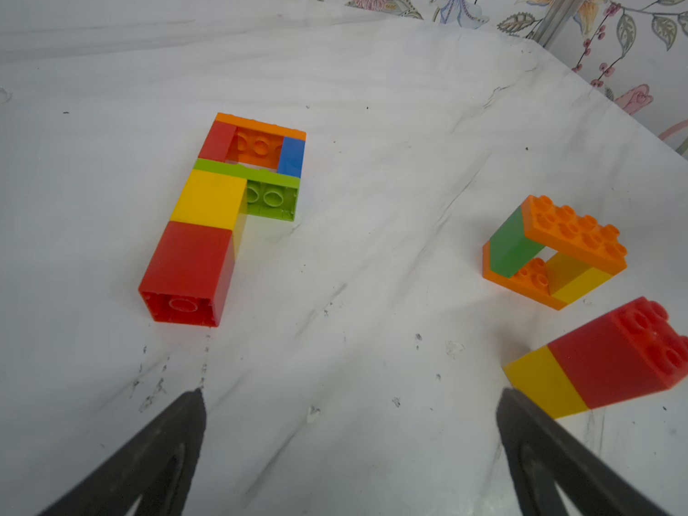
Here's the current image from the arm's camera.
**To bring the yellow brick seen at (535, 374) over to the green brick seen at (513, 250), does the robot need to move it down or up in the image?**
Up.

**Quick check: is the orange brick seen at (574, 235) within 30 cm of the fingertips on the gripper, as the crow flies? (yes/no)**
Yes.

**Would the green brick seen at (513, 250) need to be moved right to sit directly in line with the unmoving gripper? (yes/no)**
No.

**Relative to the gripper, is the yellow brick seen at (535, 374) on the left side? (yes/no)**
No.

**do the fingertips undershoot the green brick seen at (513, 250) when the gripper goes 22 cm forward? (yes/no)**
No.

